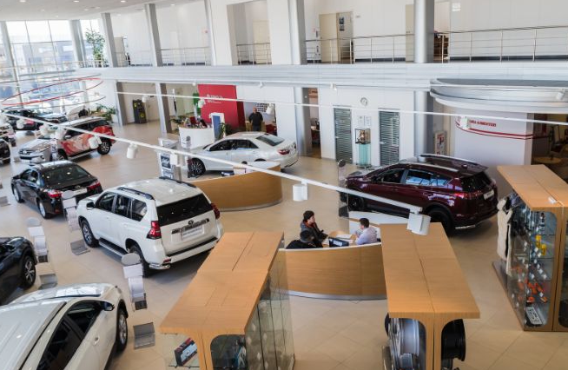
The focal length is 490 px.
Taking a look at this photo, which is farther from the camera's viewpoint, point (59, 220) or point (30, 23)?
point (30, 23)

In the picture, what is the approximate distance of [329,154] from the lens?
58.0 ft

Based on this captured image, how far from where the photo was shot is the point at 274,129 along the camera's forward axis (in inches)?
845

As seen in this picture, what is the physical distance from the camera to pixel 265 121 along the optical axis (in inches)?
914

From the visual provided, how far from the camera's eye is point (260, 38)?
2208cm

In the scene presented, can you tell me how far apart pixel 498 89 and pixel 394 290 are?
7035 millimetres

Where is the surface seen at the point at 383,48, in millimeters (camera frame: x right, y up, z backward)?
(3360, 4619, -16375)

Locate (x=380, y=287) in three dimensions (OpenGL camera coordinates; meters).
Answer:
(1.55, -1.63, -7.80)

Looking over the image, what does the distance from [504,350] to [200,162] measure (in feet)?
39.9

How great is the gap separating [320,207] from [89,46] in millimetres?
27142

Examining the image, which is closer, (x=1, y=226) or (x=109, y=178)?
(x=1, y=226)

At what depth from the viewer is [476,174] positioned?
1006 centimetres

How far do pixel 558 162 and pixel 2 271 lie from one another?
13.3 metres

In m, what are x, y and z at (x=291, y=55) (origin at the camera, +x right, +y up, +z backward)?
(0.27, 4.66, -17.49)

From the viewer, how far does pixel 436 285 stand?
486 cm

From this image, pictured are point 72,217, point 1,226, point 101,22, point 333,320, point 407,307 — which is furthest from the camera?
point 101,22

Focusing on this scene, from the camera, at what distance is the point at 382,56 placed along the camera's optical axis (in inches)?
648

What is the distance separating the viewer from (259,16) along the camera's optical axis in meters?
21.9

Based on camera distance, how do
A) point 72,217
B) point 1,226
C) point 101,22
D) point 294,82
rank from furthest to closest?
point 101,22 → point 294,82 → point 1,226 → point 72,217

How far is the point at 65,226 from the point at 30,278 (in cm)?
329

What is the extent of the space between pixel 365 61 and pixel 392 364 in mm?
13108

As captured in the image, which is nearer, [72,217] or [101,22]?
[72,217]

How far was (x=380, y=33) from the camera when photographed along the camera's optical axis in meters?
16.3
